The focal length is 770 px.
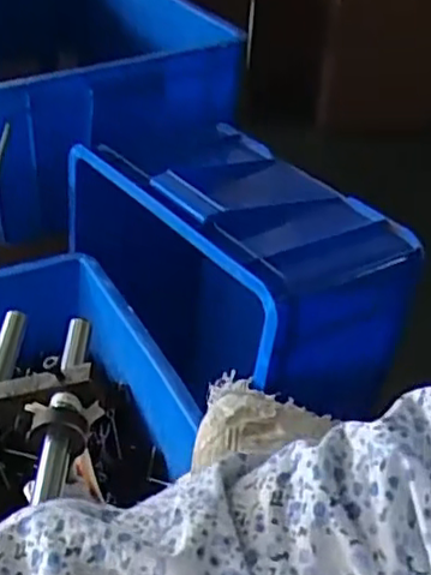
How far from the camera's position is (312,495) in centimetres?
28.7

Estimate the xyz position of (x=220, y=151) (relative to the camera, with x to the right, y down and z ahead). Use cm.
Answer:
(0.6, -17.8, 102.3)

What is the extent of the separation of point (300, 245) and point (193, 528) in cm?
58.0

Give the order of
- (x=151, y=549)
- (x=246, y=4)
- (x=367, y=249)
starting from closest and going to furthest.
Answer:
(x=151, y=549), (x=367, y=249), (x=246, y=4)

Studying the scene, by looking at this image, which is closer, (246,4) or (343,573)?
(343,573)

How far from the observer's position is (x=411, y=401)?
0.31 m

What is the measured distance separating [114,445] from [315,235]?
12.60 inches

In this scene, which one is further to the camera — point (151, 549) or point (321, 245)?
point (321, 245)

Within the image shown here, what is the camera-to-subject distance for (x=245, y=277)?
76.6 cm

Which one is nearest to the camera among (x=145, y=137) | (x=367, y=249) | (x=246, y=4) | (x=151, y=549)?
(x=151, y=549)

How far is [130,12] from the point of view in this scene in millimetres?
1235

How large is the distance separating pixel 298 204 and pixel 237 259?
17.0 cm

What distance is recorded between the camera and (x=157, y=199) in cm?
85.8

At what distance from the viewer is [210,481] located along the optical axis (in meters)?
0.30

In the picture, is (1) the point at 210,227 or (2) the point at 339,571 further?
(1) the point at 210,227

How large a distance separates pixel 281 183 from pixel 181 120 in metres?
0.18

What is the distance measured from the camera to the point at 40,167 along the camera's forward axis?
1.00m

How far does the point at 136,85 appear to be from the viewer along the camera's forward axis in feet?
3.27

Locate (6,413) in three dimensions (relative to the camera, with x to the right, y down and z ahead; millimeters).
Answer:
(-128, 77, 457)

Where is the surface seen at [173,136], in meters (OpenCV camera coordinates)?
(-0.056, -0.198, 1.020)

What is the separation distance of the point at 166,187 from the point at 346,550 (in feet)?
2.07

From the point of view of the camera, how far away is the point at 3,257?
980 mm

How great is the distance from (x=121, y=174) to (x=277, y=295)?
0.831 ft
